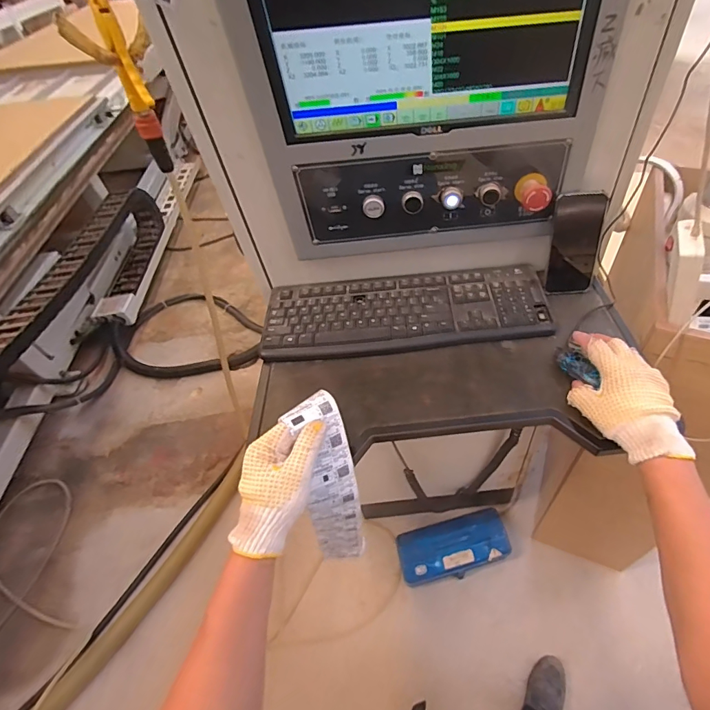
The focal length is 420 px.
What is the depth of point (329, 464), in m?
0.51
